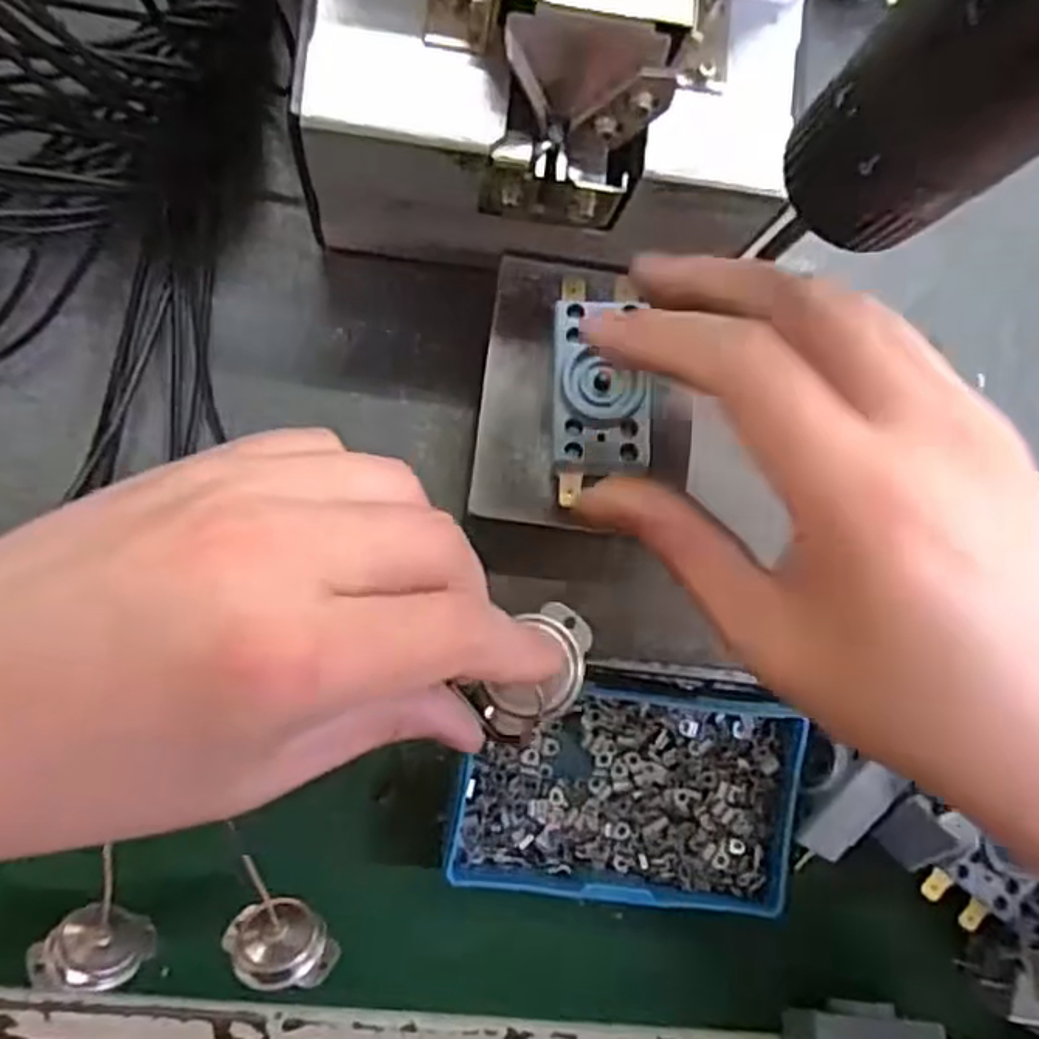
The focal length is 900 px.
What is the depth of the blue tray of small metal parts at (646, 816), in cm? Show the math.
Opposite edges: (457, 778), (795, 814)
Actual size ≈ 11.6 cm
Size in the image = √((795 - 457)² + (814 - 778)²) = 340 px
Distance = focal length × actual size / size in the image = 900 × 11.6 / 340 = 30.7 cm
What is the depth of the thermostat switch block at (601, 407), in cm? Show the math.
Opposite edges: (569, 279), (569, 508)
Actual size ≈ 6.6 cm
Size in the image = 508 - 279 = 229 px
Distance = focal length × actual size / size in the image = 900 × 6.6 / 229 = 25.9 cm
